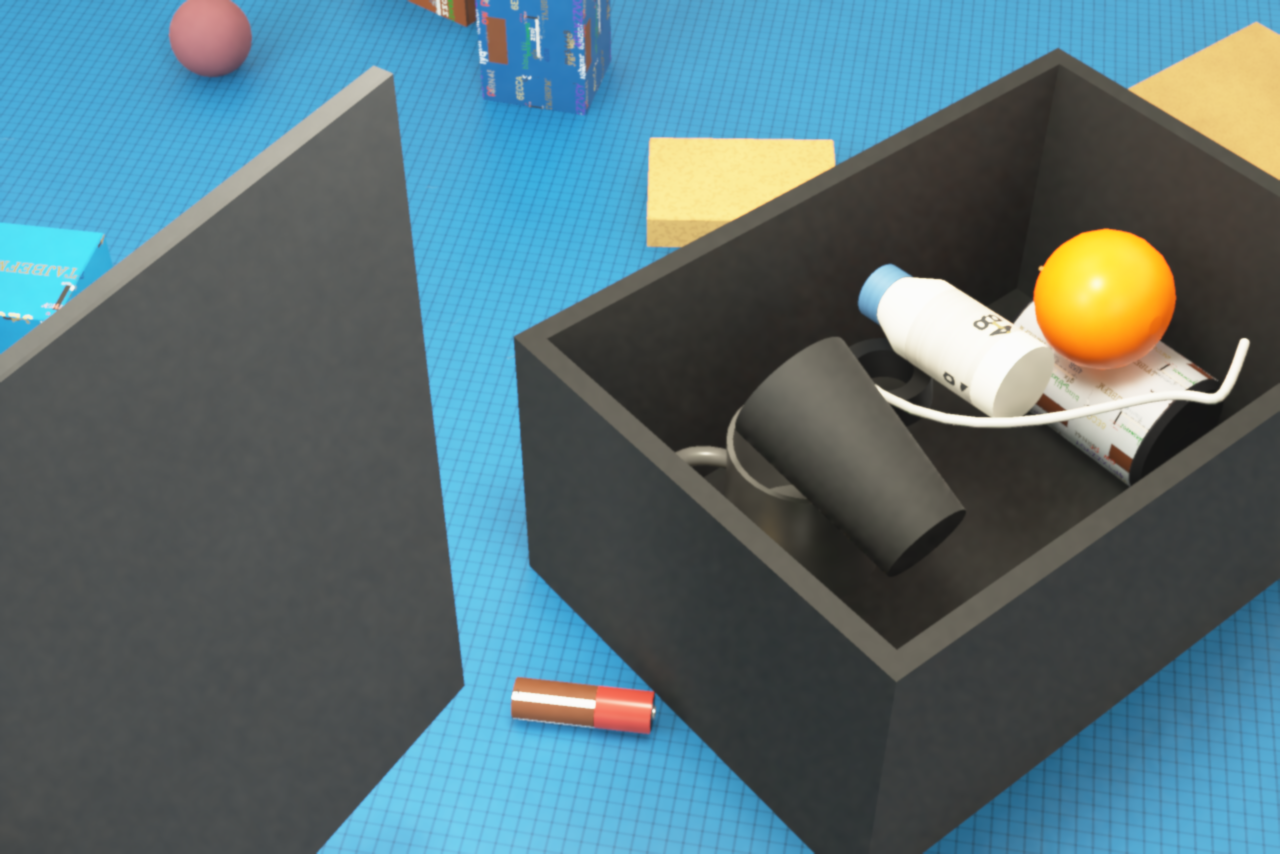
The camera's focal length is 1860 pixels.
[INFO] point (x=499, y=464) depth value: 106.0 centimeters
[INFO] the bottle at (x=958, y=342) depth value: 91.6 centimeters
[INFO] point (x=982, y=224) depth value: 108.7 centimeters
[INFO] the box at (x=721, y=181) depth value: 120.1 centimeters
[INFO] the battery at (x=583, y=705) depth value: 92.1 centimeters
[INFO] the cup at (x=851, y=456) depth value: 87.8 centimeters
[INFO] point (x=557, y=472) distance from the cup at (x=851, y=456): 14.6 centimeters
